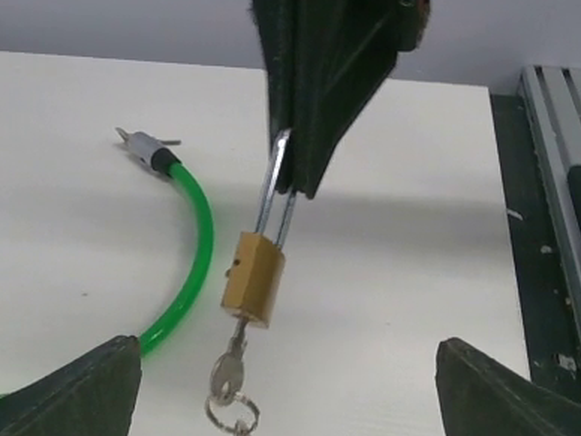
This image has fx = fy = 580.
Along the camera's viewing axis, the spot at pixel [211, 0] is 696 mm out.
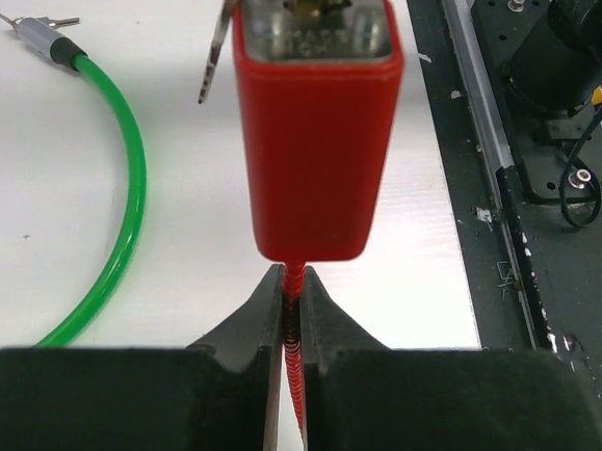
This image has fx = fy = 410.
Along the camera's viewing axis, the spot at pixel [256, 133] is 65 mm out.
